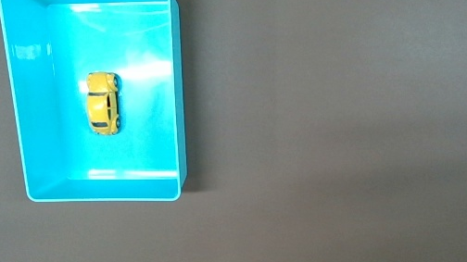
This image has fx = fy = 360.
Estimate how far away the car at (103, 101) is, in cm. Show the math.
Real size ≈ 10.2 cm
Edge pixels: (103, 72), (103, 134)
Size in the image = 134 - 72 = 62 px
Distance = focal length × real size / size in the image = 360 × 10.2 / 62 = 59.2 cm
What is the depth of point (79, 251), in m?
0.675
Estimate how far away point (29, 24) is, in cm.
54.9
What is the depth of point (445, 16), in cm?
58.5
